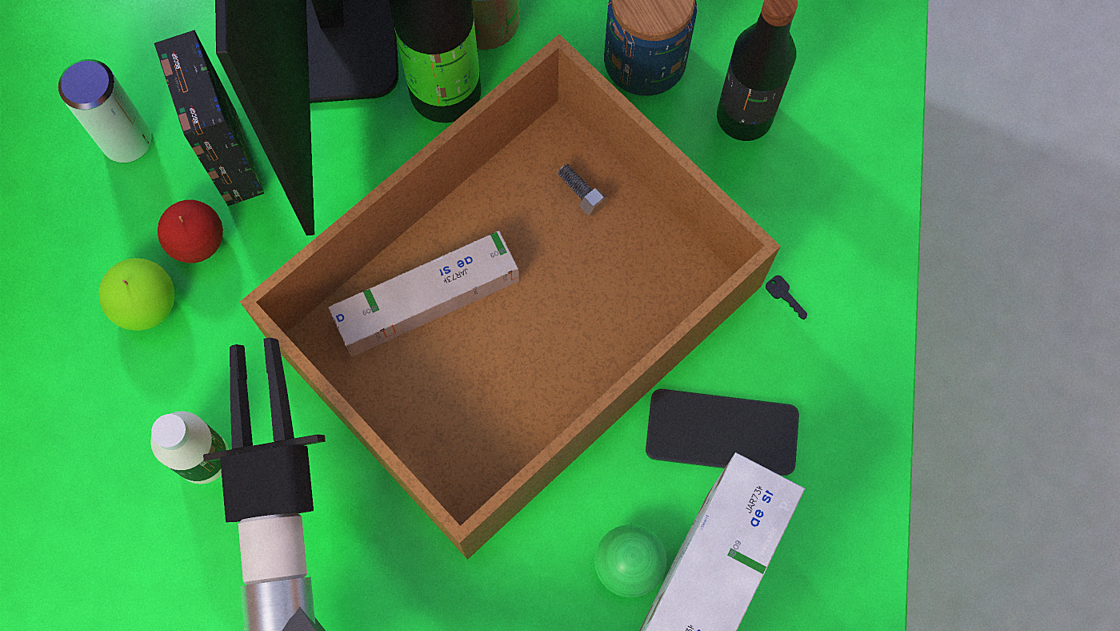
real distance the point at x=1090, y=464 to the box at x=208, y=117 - 1.39 m.
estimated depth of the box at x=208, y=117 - 1.22 m.
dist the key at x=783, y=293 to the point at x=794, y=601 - 0.30 m.
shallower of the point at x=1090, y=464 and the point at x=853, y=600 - The point at x=853, y=600.
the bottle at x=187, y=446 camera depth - 1.21 m.
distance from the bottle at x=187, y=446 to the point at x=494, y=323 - 0.32 m.
